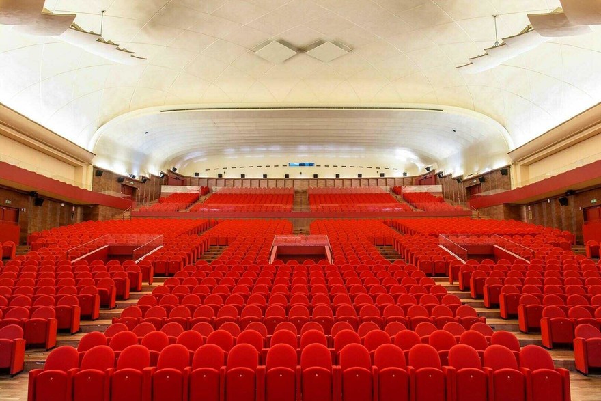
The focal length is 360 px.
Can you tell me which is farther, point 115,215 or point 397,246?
point 115,215

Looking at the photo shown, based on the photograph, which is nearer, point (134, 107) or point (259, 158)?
point (134, 107)

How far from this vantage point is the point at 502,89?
15516mm

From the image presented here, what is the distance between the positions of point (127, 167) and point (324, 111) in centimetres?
1246

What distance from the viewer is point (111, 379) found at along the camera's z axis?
3.61 m

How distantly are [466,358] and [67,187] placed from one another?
16.5 meters

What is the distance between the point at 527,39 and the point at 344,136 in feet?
49.1

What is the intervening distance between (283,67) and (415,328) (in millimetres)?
13824

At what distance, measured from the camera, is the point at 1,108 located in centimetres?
1185

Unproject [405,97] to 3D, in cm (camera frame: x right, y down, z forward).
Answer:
(522, -514, 1812)

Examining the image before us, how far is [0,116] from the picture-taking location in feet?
39.8

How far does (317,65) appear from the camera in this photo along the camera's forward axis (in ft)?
52.6

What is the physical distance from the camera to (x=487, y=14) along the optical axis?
1173 cm

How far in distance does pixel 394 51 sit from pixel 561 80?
598 centimetres

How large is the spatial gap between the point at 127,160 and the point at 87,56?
9.37 meters

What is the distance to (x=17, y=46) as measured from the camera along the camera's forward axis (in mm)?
11570

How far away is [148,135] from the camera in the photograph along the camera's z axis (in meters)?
21.8

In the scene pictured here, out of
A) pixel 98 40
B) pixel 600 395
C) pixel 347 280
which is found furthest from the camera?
pixel 98 40

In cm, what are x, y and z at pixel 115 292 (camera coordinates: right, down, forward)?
(-356, 176, 702)

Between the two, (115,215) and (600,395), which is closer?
(600,395)

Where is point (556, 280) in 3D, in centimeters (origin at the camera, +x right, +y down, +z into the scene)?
(486, 151, 690)

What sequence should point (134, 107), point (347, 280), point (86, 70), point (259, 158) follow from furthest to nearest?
1. point (259, 158)
2. point (134, 107)
3. point (86, 70)
4. point (347, 280)

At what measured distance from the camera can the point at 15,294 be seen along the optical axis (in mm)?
6316
